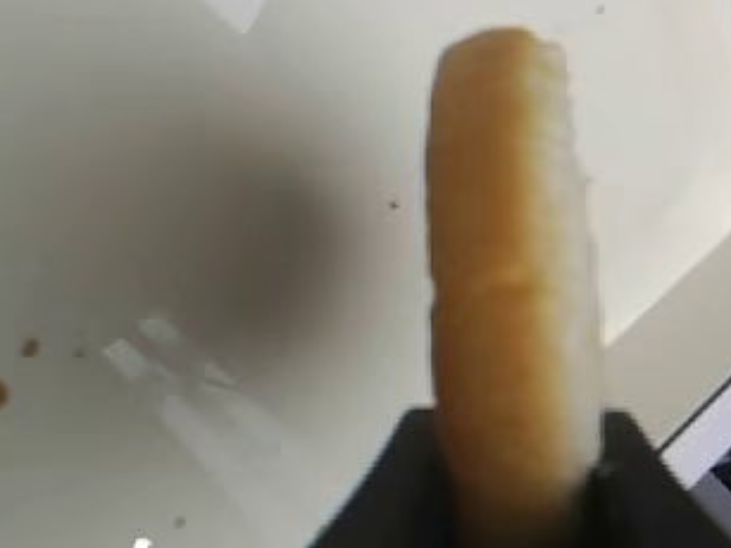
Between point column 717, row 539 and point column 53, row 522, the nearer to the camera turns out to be point column 717, row 539.
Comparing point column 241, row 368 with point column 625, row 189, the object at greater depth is point column 625, row 189.
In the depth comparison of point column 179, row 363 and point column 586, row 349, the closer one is point column 586, row 349.
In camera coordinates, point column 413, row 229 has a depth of 21.9cm.
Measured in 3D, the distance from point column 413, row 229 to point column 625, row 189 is 5.7cm.
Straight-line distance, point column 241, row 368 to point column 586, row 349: 11.4cm.
